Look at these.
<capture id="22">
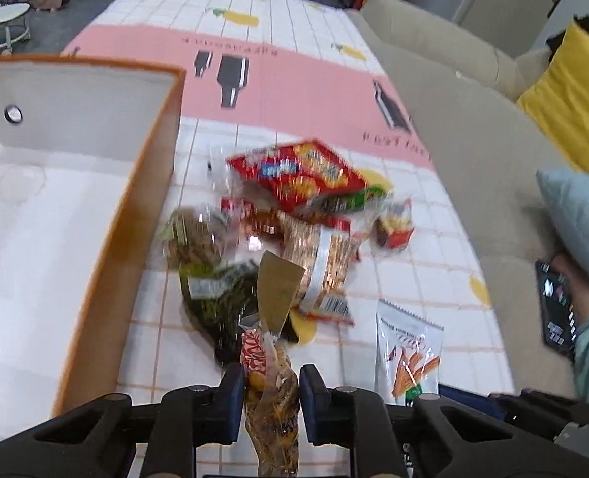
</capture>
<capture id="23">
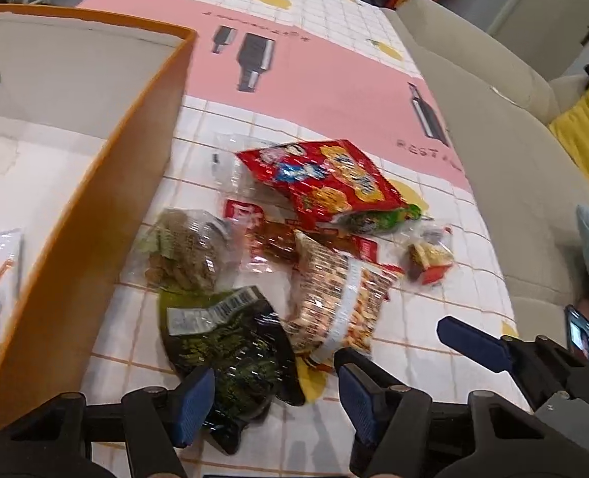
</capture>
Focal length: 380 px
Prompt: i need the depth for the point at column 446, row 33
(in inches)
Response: Roughly 34.9 in.

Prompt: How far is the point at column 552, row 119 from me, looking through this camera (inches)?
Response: Close to 39.3 in.

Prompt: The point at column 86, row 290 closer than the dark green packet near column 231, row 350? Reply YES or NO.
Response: YES

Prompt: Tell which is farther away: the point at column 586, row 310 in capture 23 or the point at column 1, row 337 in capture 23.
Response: It would be the point at column 586, row 310 in capture 23.

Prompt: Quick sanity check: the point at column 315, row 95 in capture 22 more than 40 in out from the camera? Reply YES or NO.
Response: NO

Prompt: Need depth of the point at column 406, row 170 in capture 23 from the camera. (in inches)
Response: Looks like 16.5 in.

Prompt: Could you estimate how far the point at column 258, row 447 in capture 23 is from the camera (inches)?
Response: I'd say 7.6 in.

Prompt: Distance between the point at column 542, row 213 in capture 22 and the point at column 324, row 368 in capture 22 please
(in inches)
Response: I get 21.5 in.

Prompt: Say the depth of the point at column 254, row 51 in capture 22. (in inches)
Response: 23.8 in.

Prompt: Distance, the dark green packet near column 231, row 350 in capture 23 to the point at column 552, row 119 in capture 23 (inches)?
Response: It's about 50.5 in.

